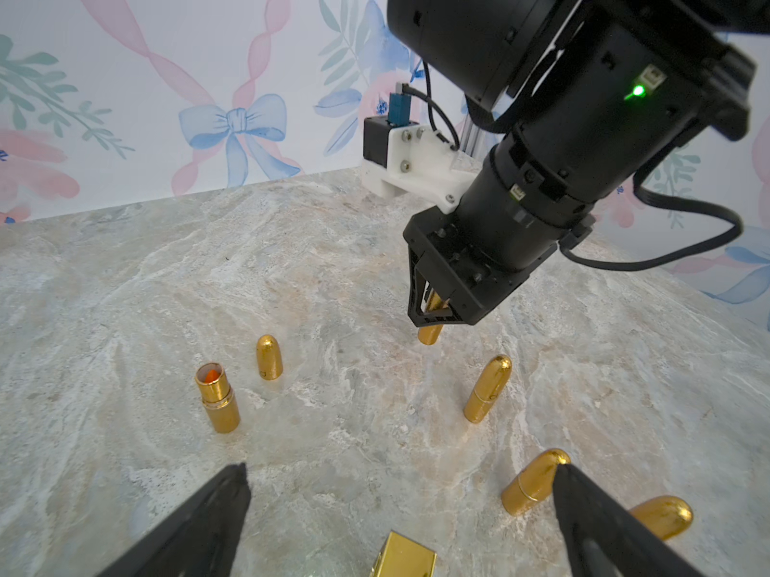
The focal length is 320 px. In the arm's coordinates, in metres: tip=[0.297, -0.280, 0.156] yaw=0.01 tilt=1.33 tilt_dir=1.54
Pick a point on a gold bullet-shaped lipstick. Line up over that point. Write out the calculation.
Gold bullet-shaped lipstick: pixel (496, 373)
Going straight down, the gripper lands at: (376, 549)
Offset right in the image ≈ 0.085 m
Offset up in the image ≈ 0.106 m
Image right, in the arm's axes = (cos(yaw), sin(yaw)) = (cos(0.01), sin(0.01)) = (1.000, 0.010)
Image up, in the arm's axes = (-sin(yaw), cos(yaw)) = (-0.010, 1.000)
Move = offset right · image right + offset up · image up = 0.085 · (1.000, 0.010) + 0.106 · (-0.010, 1.000) = (0.084, 0.107) m
Goal = tip + move = (0.297, -0.280) + (0.084, 0.107) = (0.381, -0.173) m
Distance to move = √(0.084² + 0.107²) = 0.136 m
Lined up before moving (within 0.02 m)? 0.136 ≥ 0.02, so no
